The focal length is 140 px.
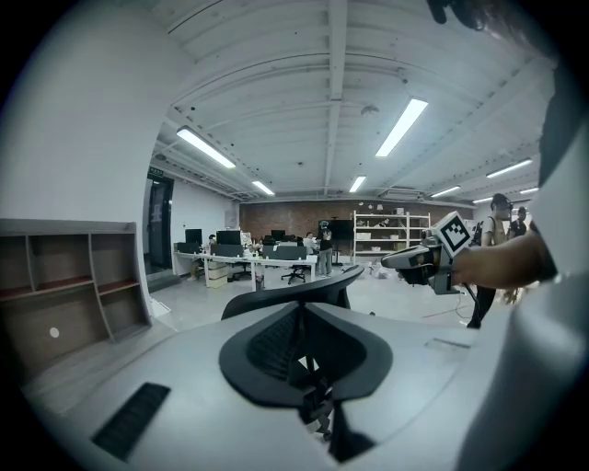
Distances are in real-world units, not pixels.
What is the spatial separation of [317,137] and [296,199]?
2.91m

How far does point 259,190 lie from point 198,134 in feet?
11.84

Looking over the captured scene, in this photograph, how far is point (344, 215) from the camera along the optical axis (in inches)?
188.35

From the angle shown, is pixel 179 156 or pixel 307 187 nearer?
pixel 179 156

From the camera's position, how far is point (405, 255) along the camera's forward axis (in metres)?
0.24

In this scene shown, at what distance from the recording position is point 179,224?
337.7 cm

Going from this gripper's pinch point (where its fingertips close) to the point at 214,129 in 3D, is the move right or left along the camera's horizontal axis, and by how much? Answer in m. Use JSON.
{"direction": "left", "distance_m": 1.394}

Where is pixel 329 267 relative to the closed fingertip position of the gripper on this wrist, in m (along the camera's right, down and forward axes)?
(0.929, 0.887, 3.888)

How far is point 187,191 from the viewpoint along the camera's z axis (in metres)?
3.56

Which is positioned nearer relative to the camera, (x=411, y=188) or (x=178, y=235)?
(x=178, y=235)

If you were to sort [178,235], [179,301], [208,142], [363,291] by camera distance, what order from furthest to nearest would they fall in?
[178,235] → [363,291] → [179,301] → [208,142]

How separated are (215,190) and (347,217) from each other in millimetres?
4694

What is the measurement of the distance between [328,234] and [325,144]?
7.717ft

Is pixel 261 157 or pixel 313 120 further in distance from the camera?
pixel 261 157

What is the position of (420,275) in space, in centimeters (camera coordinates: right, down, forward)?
(27.8, 9.1, 24.9)

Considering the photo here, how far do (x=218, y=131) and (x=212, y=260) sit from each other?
9.078 feet

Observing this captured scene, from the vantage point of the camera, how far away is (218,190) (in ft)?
14.33

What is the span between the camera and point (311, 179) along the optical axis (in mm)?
4183

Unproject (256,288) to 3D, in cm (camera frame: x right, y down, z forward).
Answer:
(-84.1, 109.3, 270.6)

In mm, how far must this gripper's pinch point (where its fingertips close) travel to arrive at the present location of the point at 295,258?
2377

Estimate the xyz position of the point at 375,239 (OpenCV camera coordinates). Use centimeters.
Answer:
(274.4, 14.6, 448.8)

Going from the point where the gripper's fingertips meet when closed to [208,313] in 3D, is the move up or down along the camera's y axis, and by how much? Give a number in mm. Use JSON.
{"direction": "down", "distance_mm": 1190}

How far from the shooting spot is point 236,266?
458.2 cm

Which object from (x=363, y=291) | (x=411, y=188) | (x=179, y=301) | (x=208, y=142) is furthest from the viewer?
(x=411, y=188)

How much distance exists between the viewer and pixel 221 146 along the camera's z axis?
2.32 m

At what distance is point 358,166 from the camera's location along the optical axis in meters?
3.19

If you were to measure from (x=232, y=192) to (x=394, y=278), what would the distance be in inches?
238.17
